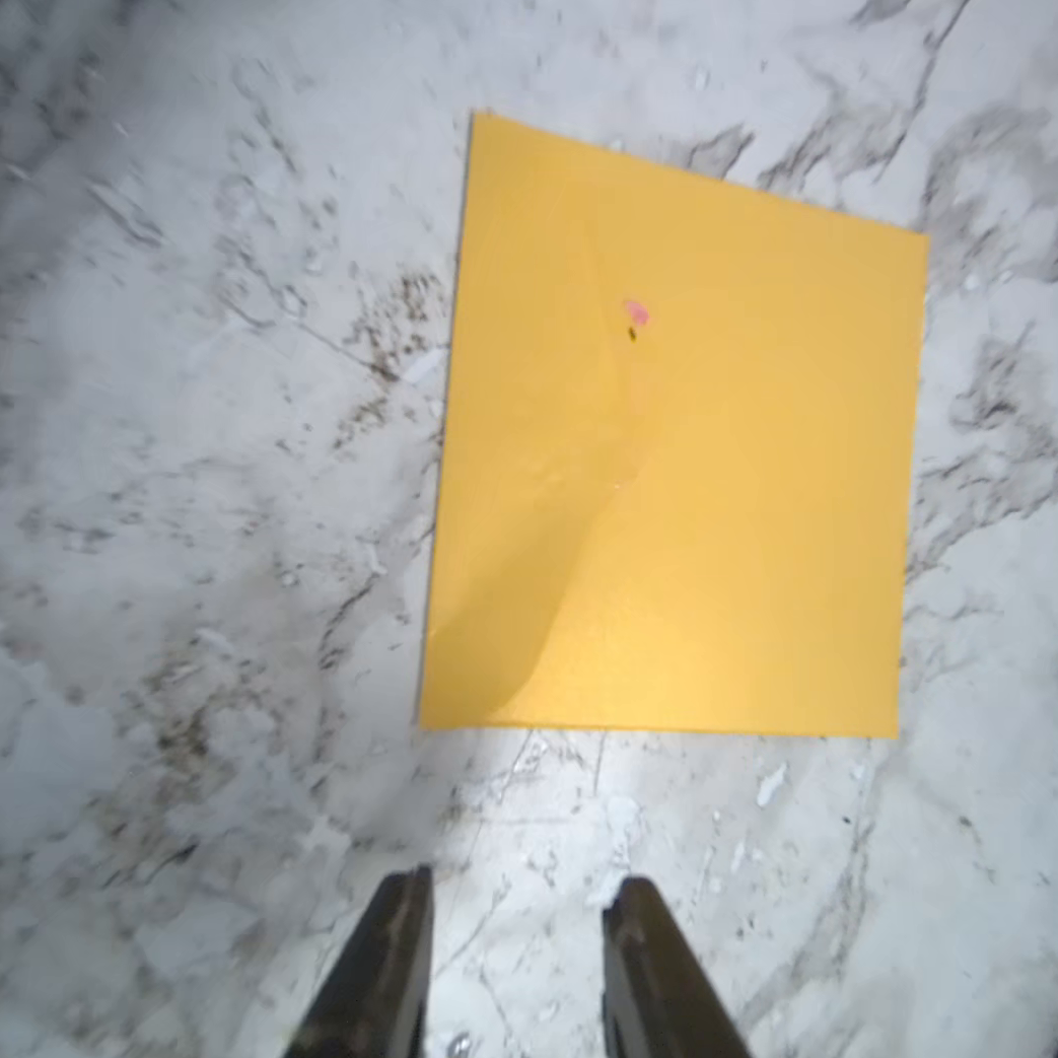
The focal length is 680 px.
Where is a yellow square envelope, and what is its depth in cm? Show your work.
Position in the image: (678, 486)
Edges: (656, 731), (704, 178)
Span in the image = √((704 - 656)² + (731 - 178)²) = 555 px
Real span ≈ 10.8 cm
Distance = focal length · real span / span in the image = 680 · 10.8 / 555 = 13.2 cm
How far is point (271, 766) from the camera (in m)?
0.119
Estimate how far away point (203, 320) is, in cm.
11.7
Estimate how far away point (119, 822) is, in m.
0.112
